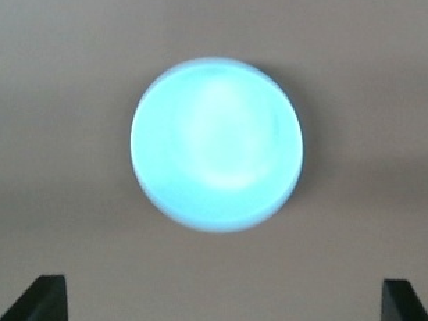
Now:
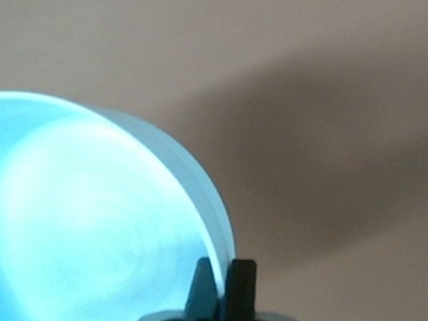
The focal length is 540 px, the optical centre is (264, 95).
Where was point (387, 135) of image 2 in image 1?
[0, 142]
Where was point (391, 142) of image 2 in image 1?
[2, 148]
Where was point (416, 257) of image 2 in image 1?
[3, 237]
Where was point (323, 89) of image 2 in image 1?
out of view
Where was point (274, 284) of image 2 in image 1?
out of view
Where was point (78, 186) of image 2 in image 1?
out of view
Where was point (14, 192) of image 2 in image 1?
out of view
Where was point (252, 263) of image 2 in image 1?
on the gripper
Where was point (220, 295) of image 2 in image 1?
on the gripper
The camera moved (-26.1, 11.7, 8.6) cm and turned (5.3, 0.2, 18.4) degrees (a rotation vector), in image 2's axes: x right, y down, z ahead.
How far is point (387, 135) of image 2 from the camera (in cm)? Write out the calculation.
In image 1: (0, 142)
Lens distortion: small
Without the rotation = (0, 142) rotated by (-5.3, -0.2, -18.4) degrees = (29, 276)
Parallax in x = 29 - 387 = -358 px
Pixels from centre = 29 - 264 = -235 px
Depth = (focal length × move right - pixels from centre × move ahead) / parallax = (540 × (-26.1) - (-235) × 8.6) / (-358) = (-14094 - (-2021)) / (-358) = -12073 / (-358) = 33.7 cm
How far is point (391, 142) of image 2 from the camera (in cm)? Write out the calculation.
In image 1: (2, 148)
Lens distortion: small
Without the rotation = (2, 148) rotated by (-5.3, -0.2, -18.4) degrees = (33, 281)
Parallax in x = 33 - 391 = -358 px
Pixels from centre = 33 - 264 = -231 px
Depth = (focal length × move right - pixels from centre × move ahead) / parallax = (540 × (-26.1) - (-231) × 8.6) / (-358) = (-14094 - (-1986.6)) / (-358) = -12107.4 / (-358) = 33.8 cm
